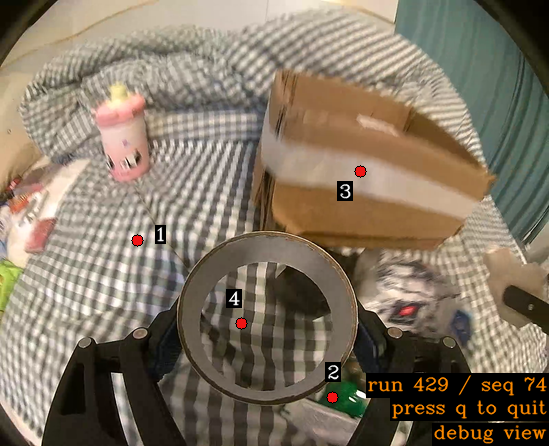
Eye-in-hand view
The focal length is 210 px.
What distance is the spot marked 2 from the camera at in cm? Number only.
12.9
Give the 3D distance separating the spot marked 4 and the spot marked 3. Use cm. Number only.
15.6
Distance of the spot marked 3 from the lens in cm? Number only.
14.0
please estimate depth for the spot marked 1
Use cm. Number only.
21.1
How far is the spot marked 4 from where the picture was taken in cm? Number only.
16.9
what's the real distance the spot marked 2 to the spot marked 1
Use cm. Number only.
25.4
